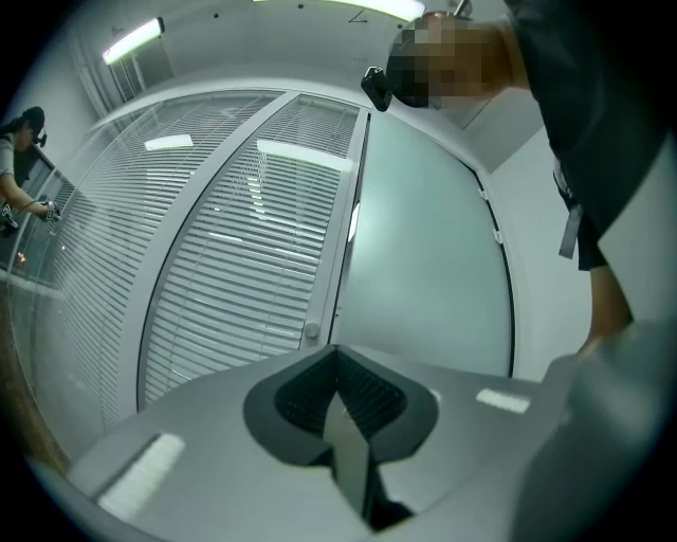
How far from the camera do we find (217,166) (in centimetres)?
38.4

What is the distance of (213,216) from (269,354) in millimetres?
368

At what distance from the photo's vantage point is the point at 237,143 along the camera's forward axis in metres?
0.435

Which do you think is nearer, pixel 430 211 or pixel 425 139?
pixel 430 211

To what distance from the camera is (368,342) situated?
35.0 cm

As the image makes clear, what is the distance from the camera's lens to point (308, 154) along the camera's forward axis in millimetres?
487

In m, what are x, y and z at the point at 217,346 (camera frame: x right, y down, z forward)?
(-0.254, 0.165, 0.268)

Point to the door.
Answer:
(423, 234)

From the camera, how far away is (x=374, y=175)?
529mm

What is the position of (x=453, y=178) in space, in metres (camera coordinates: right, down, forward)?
(0.622, -0.488, 0.689)

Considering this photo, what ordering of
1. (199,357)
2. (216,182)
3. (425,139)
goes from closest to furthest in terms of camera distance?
(199,357) → (216,182) → (425,139)

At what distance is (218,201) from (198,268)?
0.632 feet

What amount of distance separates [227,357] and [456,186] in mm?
1113

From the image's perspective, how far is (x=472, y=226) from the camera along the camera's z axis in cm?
59.0

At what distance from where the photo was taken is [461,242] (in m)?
0.533

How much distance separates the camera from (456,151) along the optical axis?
0.807m

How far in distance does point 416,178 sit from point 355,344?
0.675 m

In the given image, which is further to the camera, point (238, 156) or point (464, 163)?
point (464, 163)
